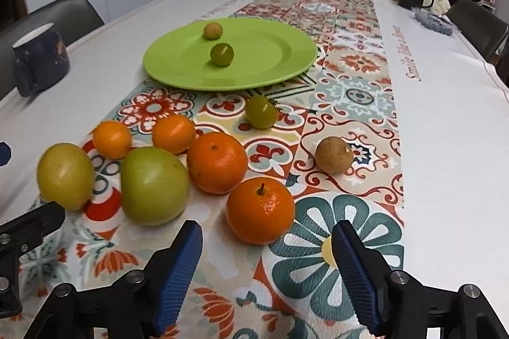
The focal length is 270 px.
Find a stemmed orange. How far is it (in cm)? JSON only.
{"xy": [260, 210], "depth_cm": 14.1}
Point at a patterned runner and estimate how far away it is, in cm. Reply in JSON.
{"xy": [349, 98], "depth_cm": 27.4}
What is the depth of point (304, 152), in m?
0.215
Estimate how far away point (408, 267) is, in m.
0.146
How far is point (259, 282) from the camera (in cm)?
14.2
